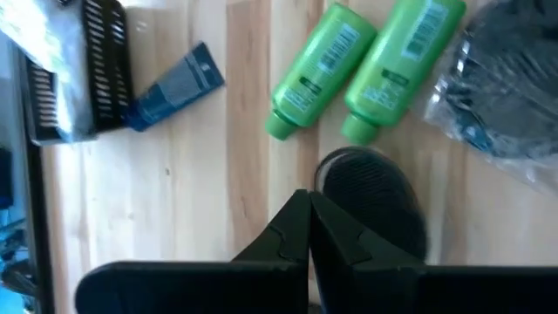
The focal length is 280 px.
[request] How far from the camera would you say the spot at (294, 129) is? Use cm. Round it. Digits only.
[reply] 22
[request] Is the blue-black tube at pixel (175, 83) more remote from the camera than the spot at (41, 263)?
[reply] no
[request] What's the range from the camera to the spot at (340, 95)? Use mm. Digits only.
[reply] 212
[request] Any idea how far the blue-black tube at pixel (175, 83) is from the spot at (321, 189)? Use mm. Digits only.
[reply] 165
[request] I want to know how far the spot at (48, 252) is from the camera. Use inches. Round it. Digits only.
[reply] 16
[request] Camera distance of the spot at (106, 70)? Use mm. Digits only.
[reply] 271
